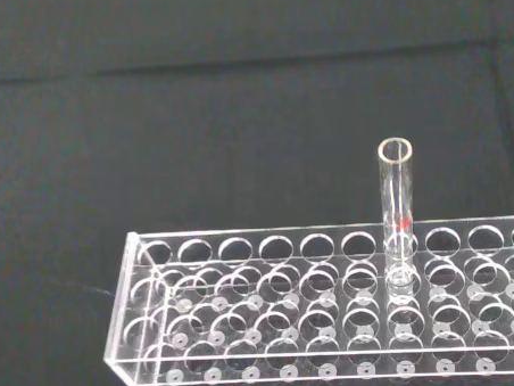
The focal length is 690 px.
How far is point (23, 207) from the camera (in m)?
0.52
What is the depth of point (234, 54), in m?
0.59
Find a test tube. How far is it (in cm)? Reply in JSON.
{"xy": [395, 152], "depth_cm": 33.7}
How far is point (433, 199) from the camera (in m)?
0.49
